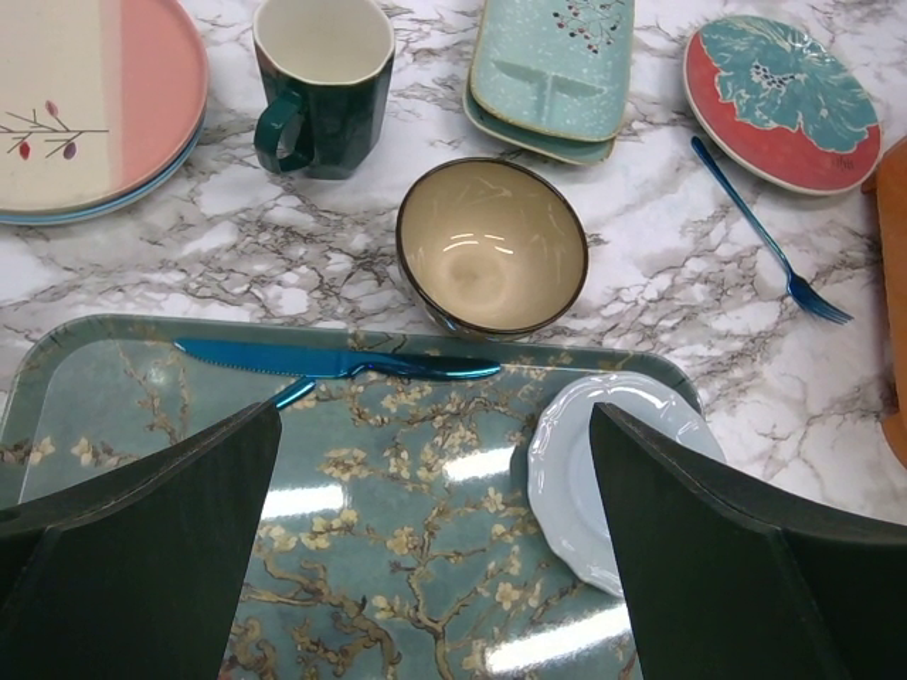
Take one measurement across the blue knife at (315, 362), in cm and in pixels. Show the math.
True size: about 20.1 cm
Edges: (188, 353), (490, 375)
Size in pixels = sqrt((490 - 188)^2 + (375 - 353)^2) = 303 px
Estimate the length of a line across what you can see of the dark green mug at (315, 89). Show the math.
True size: about 7.5 cm
Edges: (265, 89), (387, 89)
Size in pixels = 387 - 265 = 122 px
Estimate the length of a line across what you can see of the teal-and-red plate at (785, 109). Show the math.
True size: about 21.5 cm
Edges: (696, 31), (865, 178)
Size in pixels = sqrt((865 - 696)^2 + (178 - 31)^2) = 224 px
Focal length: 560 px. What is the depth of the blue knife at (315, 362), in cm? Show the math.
Depth = focal length * true size / size in pixels = 560 * 20.1 / 303 = 37.1 cm
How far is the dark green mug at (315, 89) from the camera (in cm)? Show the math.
Depth = focal length * true size / size in pixels = 560 * 7.5 / 122 = 34.4 cm
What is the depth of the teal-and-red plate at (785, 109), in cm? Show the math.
Depth = focal length * true size / size in pixels = 560 * 21.5 / 224 = 53.8 cm
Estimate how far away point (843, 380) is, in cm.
46.5
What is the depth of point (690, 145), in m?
0.52
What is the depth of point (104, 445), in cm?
32.9
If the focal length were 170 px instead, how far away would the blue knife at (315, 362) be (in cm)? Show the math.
Depth = focal length * true size / size in pixels = 170 * 20.1 / 303 = 11.3 cm
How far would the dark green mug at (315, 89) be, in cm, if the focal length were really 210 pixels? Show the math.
Depth = focal length * true size / size in pixels = 210 * 7.5 / 122 = 12.9 cm
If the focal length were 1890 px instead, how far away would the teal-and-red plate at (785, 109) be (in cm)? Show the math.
Depth = focal length * true size / size in pixels = 1890 * 21.5 / 224 = 181.4 cm
